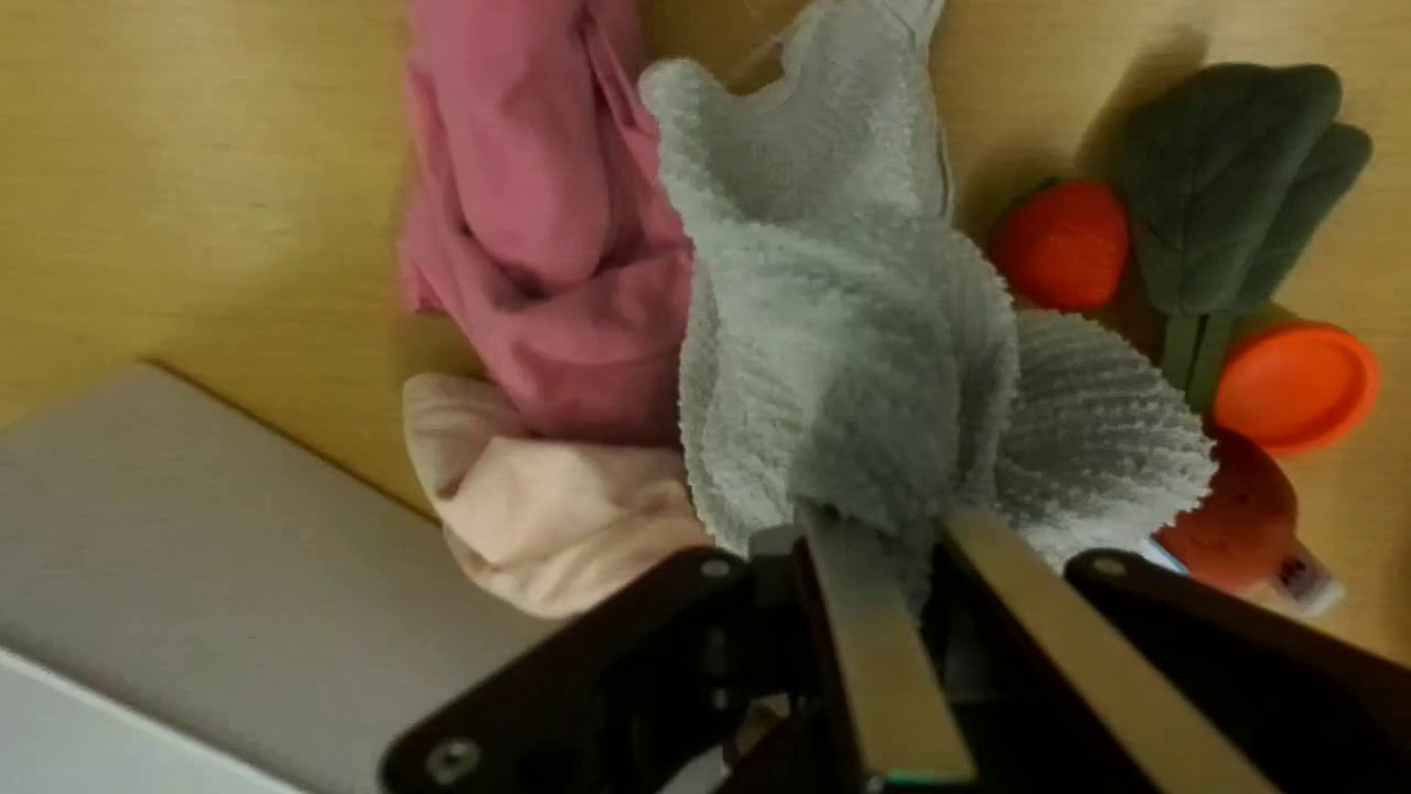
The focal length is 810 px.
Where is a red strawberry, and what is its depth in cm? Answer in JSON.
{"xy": [1064, 245], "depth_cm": 27.5}
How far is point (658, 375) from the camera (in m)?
0.31
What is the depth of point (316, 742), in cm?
30.7
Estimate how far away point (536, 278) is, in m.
0.29
